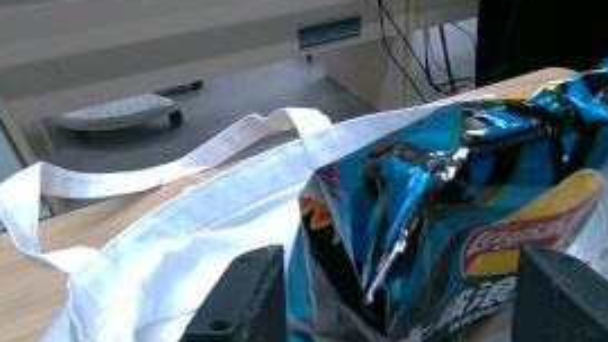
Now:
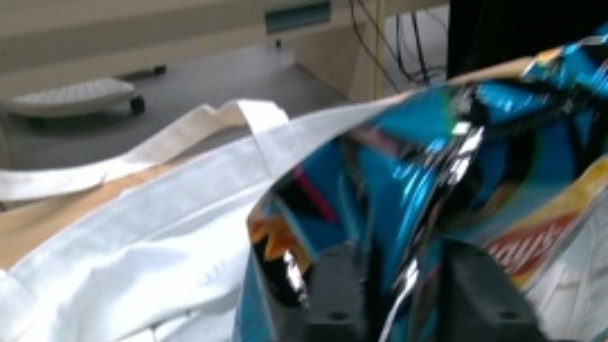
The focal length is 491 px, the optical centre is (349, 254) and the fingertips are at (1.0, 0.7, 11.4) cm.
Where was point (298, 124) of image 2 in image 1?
[340, 128]
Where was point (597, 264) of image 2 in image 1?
[607, 244]
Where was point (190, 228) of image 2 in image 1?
[244, 220]
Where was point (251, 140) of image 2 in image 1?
[298, 142]
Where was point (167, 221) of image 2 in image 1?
[226, 213]
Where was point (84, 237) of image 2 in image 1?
[157, 225]
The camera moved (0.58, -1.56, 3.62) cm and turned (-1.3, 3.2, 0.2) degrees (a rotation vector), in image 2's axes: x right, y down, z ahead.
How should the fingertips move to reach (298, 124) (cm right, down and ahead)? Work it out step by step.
Match in image 1: (340, 128)
Lens distortion: small
With the camera's turn undone = (340, 128) rotated by (1.3, -3.2, -0.2) degrees = (312, 116)
Parallax in x = 312 - 298 = 14 px
Pixels from centre = 312 - 349 = -37 px
Depth = (focal length × move right - pixels from centre × move ahead) / parallax = (491 × 0.58 - (-37) × 3.62) / 14 = (284.78 - (-133.94)) / 14 = 418.72 / 14 = 29.9 cm
Right of the camera = (x - centre x) × depth / focal length = (298 - 349) × 29.9 / 491 = -3.1 cm
Down from the camera = (y - centre y) × depth / focal length = (124 - 254) × 29.9 / 491 = -7.9 cm
From the fingertips = (right, down, depth) - fingertips = (-3.1, -7.9, 29.9) - (1.0, 0.7, 11.4) = (-4.1, -8.6, 18.5) cm
If I closed now, would that point be between the fingertips? no
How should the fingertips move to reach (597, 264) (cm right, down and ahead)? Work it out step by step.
Match in image 1: (607, 244)
Lens distortion: small
With the camera's turn undone = (607, 244) rotated by (1.3, -3.2, -0.2) degrees = (573, 232)
Parallax in y = 232 - 264 = -32 px
Pixels from centre = 232 - 254 = -22 px
Depth = (focal length × move down - pixels from centre × move ahead) / parallax = (491 × (-1.56) - (-22) × 3.62) / (-32) = (-765.96 - (-79.64)) / (-32) = -686.32 / (-32) = 21.4 cm
Right of the camera = (x - centre x) × depth / focal length = (597 - 349) × 21.4 / 491 = 10.8 cm
Down from the camera = (y - centre y) × depth / focal length = (264 - 254) × 21.4 / 491 = 0.4 cm
From the fingertips = (right, down, depth) - fingertips = (10.8, 0.4, 21.4) - (1.0, 0.7, 11.4) = (9.8, -0.3, 10.0) cm
If I closed now, would that point be between the fingertips? no
